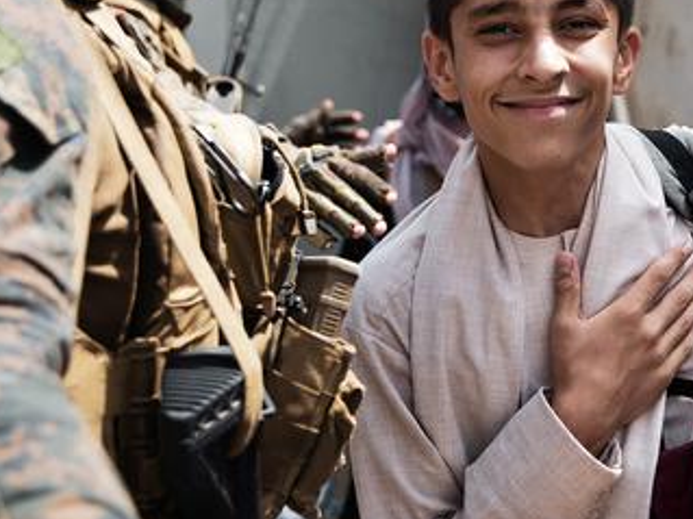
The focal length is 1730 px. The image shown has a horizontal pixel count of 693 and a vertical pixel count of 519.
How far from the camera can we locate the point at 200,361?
1.74 metres

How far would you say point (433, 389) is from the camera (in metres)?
2.27

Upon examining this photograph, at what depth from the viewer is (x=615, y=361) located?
2.17m

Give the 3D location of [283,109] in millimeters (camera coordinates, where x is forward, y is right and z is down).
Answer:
(6704, -239, -577)

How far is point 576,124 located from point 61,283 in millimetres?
1131

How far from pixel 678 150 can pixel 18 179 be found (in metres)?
1.34

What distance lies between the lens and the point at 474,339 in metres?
2.26

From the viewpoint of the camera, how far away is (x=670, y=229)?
2329 mm

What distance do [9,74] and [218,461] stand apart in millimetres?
506

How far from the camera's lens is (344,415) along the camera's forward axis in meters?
2.11

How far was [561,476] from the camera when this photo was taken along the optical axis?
2.10 meters

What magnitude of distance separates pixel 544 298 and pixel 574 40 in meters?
0.35

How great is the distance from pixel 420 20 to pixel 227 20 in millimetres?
731

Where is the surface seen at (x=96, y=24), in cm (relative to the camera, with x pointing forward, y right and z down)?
(183, -26, -24)

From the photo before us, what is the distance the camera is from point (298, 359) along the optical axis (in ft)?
6.90

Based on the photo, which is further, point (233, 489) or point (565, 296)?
point (565, 296)

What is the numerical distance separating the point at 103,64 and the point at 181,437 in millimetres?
382

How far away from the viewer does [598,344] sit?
86.0 inches

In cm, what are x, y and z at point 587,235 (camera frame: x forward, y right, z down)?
(233, 33, -3)
